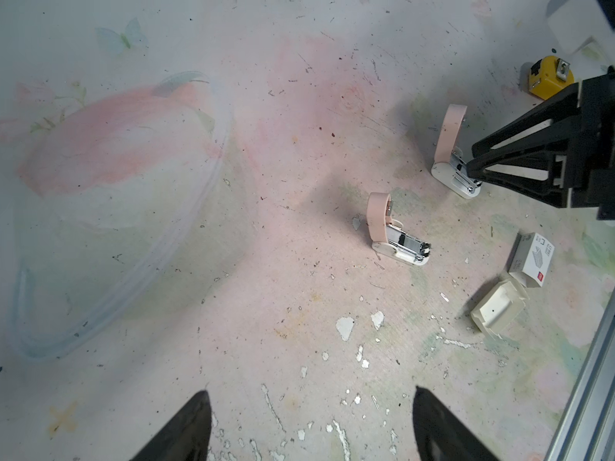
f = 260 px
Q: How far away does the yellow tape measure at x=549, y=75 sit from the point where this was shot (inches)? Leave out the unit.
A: 14.1
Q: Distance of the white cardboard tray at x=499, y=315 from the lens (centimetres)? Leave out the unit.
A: 27.4
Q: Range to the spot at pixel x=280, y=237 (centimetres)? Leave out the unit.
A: 25.3
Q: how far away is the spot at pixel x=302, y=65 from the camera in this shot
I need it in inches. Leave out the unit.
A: 12.2
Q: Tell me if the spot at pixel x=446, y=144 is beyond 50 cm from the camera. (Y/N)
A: N
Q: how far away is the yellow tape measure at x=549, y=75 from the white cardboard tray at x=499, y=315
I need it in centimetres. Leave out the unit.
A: 31.4
